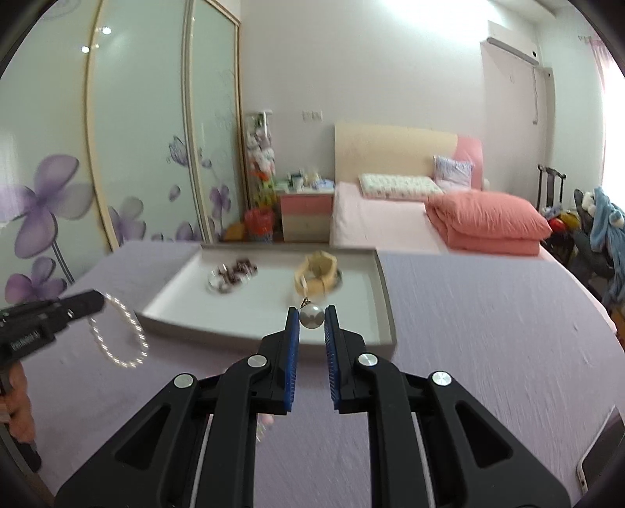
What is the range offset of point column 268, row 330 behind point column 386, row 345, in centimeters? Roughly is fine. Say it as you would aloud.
Seven centimetres
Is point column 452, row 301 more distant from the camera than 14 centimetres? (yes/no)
Yes
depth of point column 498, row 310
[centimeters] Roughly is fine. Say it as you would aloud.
Twenty-eight centimetres
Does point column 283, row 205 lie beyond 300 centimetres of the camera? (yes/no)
No
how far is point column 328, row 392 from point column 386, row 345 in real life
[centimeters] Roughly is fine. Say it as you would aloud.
Seven centimetres
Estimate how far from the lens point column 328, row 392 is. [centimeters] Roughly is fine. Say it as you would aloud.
Twenty-one centimetres
